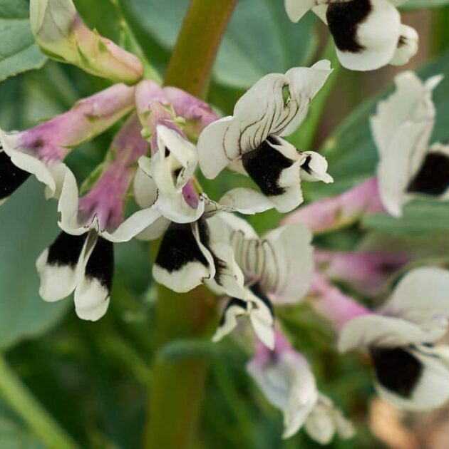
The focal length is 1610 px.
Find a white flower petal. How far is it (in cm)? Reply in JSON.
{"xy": [383, 333], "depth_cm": 29.3}
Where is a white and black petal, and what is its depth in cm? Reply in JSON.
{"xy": [260, 117], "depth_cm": 24.0}
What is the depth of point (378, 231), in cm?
33.6
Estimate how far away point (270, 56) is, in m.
0.350
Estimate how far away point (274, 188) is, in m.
0.246
